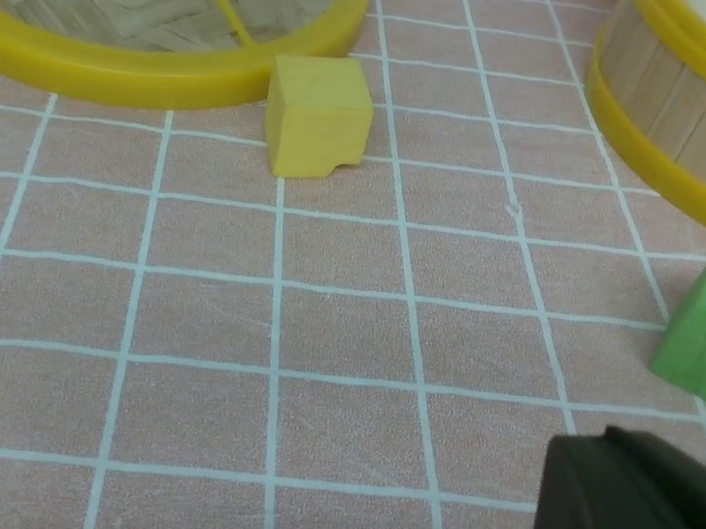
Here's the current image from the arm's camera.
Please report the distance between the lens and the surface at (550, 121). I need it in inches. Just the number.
16.6
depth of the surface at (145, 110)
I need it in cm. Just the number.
36.7
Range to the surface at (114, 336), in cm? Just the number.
27.9
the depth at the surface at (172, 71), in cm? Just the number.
36.2
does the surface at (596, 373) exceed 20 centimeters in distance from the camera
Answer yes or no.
Yes.
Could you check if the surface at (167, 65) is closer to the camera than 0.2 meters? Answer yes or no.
No.
